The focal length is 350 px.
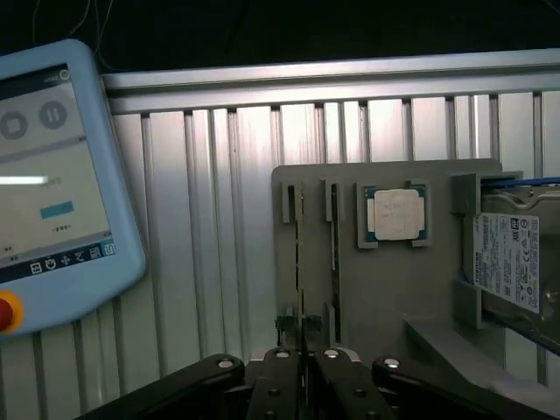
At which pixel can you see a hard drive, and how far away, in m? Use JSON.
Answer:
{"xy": [507, 262], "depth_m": 0.241}

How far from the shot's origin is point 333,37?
3.551ft

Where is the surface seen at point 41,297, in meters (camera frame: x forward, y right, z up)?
(0.283, -0.197, -0.069)

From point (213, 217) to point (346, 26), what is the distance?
1009mm

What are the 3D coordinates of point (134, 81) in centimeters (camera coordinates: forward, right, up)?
(31.2, -13.2, 12.1)

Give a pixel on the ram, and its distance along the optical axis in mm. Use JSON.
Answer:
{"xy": [300, 262], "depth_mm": 309}

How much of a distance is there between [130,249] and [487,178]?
0.964 ft

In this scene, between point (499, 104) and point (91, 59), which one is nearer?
point (91, 59)

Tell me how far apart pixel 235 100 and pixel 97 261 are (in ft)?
0.60

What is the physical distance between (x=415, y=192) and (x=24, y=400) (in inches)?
16.15

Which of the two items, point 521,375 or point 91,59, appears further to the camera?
point 521,375

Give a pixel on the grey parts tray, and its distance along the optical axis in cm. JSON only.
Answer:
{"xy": [394, 297], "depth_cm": 31.0}

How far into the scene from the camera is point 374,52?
108.4 cm

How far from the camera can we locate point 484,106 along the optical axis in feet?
1.02

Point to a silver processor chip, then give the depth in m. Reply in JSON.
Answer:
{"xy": [394, 213], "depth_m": 0.295}

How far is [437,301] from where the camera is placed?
1.019 ft

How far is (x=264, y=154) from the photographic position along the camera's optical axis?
1.032 feet

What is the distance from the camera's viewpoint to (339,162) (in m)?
0.31

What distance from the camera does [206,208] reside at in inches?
12.46

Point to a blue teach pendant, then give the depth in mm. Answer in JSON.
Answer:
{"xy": [52, 175], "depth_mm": 286}

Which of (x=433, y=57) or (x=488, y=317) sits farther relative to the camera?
(x=433, y=57)

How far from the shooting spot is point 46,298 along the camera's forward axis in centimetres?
28.3
